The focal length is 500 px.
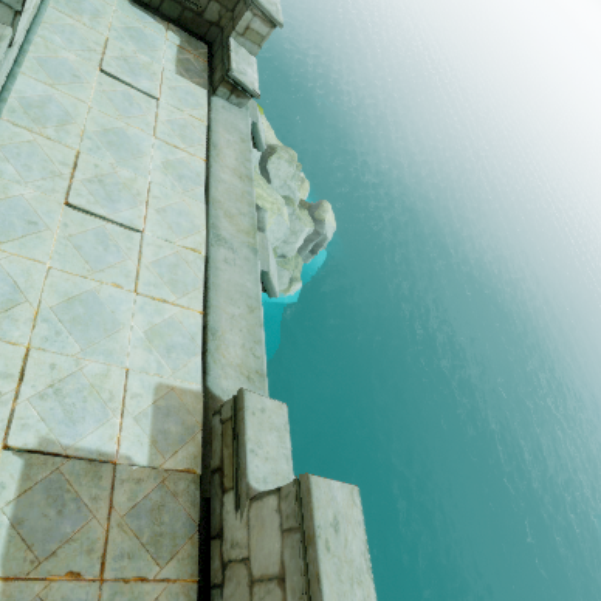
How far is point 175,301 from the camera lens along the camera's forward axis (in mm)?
5461

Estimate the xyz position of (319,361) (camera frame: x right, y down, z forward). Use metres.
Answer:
(1.71, 5.93, 50.87)

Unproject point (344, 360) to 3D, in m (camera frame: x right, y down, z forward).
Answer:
(4.16, 5.75, 50.93)

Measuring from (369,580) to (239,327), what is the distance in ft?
9.52

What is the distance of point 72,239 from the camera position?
4962 millimetres

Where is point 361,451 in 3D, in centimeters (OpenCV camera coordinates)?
(590, 1505, 5257)

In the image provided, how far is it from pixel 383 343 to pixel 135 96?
49.5 metres

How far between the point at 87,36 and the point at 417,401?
168 feet

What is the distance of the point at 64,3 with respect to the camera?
6.62m

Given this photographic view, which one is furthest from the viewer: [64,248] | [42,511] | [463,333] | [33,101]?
[463,333]

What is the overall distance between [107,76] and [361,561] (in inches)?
257

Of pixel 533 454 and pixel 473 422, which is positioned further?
pixel 533 454

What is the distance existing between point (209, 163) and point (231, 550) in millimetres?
4949

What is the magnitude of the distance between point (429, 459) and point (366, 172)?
4280 cm

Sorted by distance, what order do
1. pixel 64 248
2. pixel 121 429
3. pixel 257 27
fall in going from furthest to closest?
pixel 257 27
pixel 64 248
pixel 121 429

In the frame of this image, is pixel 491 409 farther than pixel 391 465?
Yes

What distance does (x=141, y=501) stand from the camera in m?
4.24

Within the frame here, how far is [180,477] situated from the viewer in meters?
4.56

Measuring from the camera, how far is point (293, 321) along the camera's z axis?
49.0m

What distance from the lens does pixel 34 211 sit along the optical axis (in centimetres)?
478

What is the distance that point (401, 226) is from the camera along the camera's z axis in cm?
7330

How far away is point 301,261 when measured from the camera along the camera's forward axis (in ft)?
135

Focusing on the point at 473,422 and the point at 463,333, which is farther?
the point at 463,333
